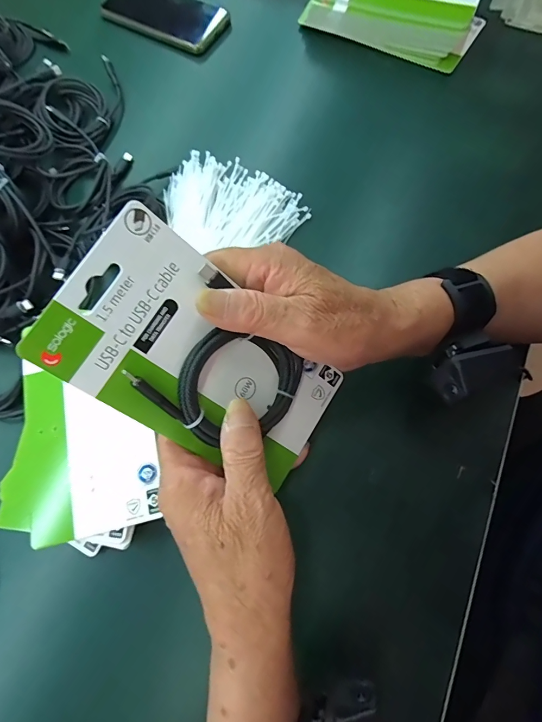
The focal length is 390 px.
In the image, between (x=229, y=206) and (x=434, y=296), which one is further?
(x=229, y=206)

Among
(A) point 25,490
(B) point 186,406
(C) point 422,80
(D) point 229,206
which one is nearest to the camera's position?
(B) point 186,406

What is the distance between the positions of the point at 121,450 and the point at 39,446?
7.0cm

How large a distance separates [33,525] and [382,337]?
0.28 m

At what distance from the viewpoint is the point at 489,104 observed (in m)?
0.45

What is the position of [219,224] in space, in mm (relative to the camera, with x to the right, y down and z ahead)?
(-52, -136, 386)

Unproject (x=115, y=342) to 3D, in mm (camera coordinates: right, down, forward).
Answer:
(-84, -10, 210)

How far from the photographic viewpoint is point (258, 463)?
215mm

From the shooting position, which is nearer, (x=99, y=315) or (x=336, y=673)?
(x=99, y=315)

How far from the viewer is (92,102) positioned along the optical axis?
1.471ft

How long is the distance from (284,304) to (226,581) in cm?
14.7

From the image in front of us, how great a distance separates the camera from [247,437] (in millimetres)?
219

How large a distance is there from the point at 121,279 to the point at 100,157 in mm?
276

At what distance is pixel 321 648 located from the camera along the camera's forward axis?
0.929 feet

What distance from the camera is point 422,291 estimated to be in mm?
255

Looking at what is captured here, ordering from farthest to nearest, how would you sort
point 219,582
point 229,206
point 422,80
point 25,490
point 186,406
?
point 422,80 → point 229,206 → point 25,490 → point 186,406 → point 219,582

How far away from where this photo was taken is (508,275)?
27.9 centimetres

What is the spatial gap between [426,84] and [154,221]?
1.445 ft

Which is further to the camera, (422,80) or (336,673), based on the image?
(422,80)

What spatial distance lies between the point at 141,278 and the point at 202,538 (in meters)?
0.14

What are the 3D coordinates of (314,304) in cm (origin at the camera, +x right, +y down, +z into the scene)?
(2.5, -3.2, 21.9)

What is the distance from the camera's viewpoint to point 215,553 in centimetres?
19.7

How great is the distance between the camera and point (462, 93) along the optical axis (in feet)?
1.49
